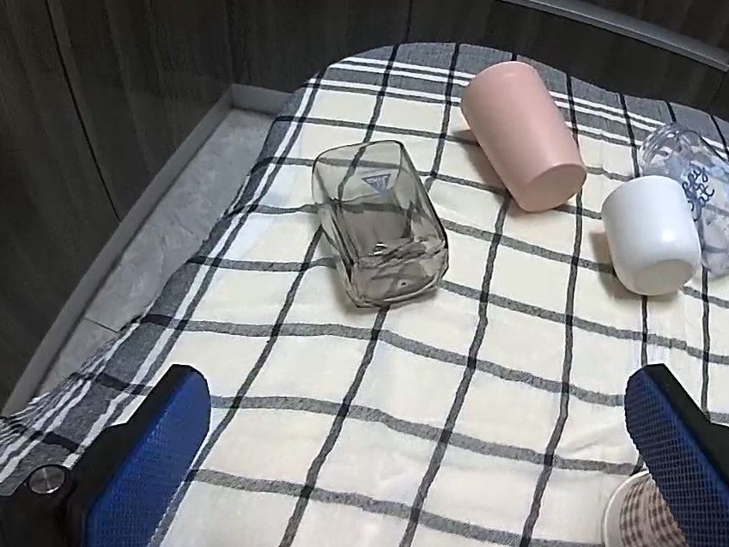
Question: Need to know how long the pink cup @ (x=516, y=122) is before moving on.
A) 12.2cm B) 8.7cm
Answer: A)

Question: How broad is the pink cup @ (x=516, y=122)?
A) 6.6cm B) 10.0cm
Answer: A)

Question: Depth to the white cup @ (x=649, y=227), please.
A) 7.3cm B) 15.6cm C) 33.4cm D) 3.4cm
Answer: C)

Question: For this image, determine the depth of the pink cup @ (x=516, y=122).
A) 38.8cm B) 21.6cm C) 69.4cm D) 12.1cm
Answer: A)

